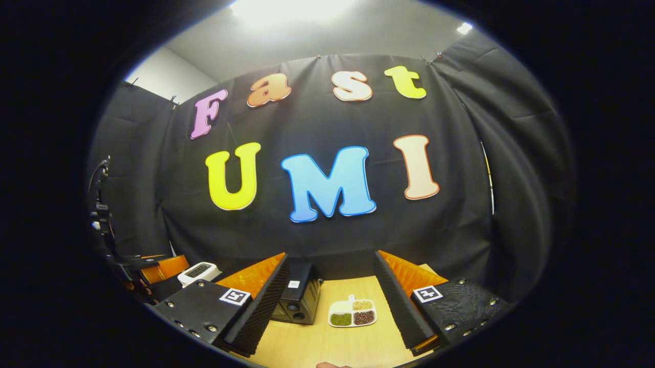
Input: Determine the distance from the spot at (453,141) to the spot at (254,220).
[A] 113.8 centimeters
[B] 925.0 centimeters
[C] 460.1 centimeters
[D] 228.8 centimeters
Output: A
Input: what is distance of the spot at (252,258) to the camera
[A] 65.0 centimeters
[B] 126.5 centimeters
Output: A
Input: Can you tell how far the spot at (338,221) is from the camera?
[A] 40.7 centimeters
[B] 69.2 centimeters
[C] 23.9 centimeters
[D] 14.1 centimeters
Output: B
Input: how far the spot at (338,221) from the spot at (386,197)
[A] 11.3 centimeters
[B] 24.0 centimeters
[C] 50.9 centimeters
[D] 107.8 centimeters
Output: B
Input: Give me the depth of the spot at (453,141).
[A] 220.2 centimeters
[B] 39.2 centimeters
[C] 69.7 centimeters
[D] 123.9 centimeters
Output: C
